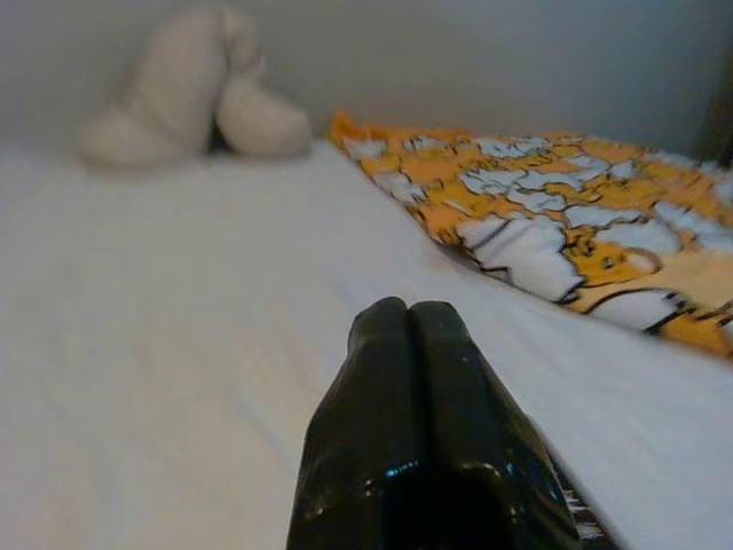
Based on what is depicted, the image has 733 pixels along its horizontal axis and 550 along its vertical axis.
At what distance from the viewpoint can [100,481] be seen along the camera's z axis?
0.988 feet

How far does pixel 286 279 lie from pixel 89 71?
75.2cm

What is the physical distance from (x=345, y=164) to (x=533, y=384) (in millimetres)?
668

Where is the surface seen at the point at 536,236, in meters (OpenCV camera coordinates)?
(0.197, -0.046, 0.553)

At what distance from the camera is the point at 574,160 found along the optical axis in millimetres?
1003

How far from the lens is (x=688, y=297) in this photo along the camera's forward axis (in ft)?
1.526

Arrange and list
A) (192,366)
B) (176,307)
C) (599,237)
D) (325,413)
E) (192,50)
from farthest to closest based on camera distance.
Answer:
(192,50), (599,237), (176,307), (192,366), (325,413)

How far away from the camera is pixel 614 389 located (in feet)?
1.282

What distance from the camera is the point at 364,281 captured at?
54.5 cm

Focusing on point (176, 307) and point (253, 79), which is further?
point (253, 79)

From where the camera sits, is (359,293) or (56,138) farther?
(56,138)

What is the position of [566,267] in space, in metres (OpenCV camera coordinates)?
(0.219, -0.009, 0.519)

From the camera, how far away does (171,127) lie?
900 mm

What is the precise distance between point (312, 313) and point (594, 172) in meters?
0.728

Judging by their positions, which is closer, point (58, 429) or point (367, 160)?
point (58, 429)

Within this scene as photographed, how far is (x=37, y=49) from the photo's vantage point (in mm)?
904

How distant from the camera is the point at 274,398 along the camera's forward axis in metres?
0.375

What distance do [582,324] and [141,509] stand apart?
415mm

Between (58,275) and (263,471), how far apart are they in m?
0.385

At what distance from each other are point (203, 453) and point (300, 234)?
377mm

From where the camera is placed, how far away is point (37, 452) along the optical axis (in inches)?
12.56

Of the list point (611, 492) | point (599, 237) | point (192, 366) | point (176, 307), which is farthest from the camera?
point (599, 237)

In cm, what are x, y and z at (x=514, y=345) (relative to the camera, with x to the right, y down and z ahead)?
(13.7, 6.7, 44.1)
